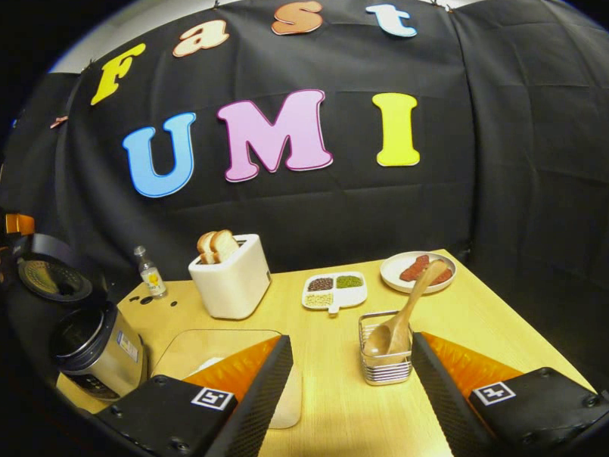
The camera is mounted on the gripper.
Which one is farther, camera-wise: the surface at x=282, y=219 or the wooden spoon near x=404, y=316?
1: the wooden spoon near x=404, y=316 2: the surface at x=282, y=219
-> 2: the surface at x=282, y=219
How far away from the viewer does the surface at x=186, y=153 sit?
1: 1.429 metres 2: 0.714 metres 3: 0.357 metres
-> 2: 0.714 metres
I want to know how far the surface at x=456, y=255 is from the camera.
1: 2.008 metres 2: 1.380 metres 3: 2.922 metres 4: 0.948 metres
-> 4: 0.948 metres
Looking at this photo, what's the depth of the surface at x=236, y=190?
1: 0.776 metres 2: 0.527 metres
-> 1: 0.776 metres
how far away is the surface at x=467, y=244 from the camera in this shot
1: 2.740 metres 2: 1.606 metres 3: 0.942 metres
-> 3: 0.942 metres
